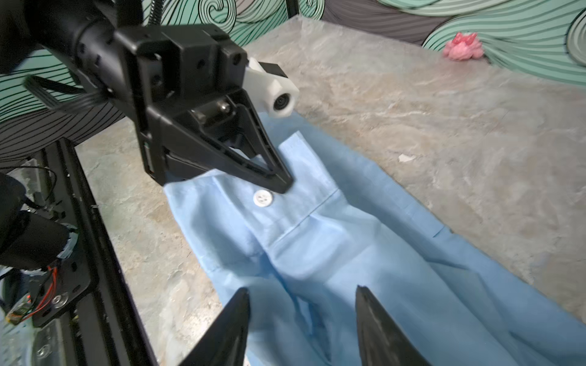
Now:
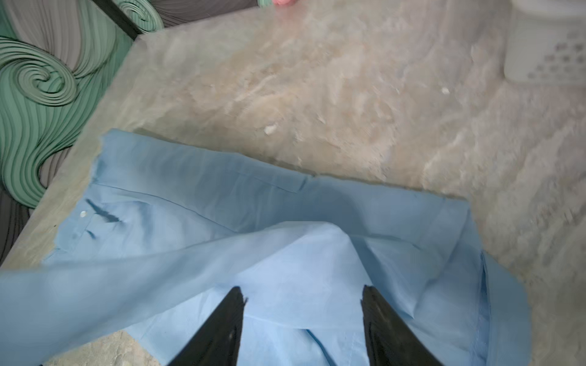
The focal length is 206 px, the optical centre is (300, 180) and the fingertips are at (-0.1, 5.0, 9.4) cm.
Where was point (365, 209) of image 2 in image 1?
[509, 304]
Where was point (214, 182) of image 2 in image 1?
[346, 175]
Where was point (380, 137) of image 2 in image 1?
[535, 236]
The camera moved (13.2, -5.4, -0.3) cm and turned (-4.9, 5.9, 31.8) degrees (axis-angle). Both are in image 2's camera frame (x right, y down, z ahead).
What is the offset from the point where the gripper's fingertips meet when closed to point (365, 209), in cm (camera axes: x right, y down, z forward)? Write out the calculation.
Match in image 1: (509, 304)
Lens distortion: small
Corrected for the turn = (509, 304) rotated by (4.9, -5.9, -31.8) degrees = (491, 165)
Disparity in x = 491 − 365 = 126 px
Pixels from centre = 491 − 300 = 191 px
Depth = (focal length × move right − pixels from centre × move ahead) ÷ disparity = (206 × 13.2 − 191 × (-0.3)) ÷ 126 = (2719.2 − (-57.3)) ÷ 126 = 2776.5 ÷ 126 = 22.0 cm
Right of the camera = (x − centre x) × depth ÷ focal length = (365 − 300) × 22.0 ÷ 206 = 6.9 cm
Down from the camera = (y − centre y) × depth ÷ focal length = (209 − 180) × 22.0 ÷ 206 = 3.1 cm
From the fingertips = (right, down, depth) − fingertips = (6.9, 3.1, 22.0) − (-0.1, 5.0, 9.4) = (7.0, -1.9, 12.6) cm
Is that point where the fingertips would close? no
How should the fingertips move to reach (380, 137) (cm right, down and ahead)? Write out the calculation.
Match in image 1: (535, 236)
Lens distortion: small
Corrected for the turn = (535, 236) rotated by (4.9, -5.9, -31.8) degrees = (484, 100)
Disparity in x = 484 − 380 = 104 px
Pixels from centre = 484 − 300 = 184 px
Depth = (focal length × move right − pixels from centre × move ahead) ÷ disparity = (206 × 13.2 − 184 × (-0.3)) ÷ 104 = (2719.2 − (-55.2)) ÷ 104 = 2774.4 ÷ 104 = 26.7 cm
Right of the camera ≈ 10.3 cm
Down from the camera ≈ -5.2 cm
From the fingertips = (right, down, depth) − fingertips = (10.3, -5.2, 26.7) − (-0.1, 5.0, 9.4) = (10.4, -10.2, 17.3) cm
Is that point where the fingertips would close? no
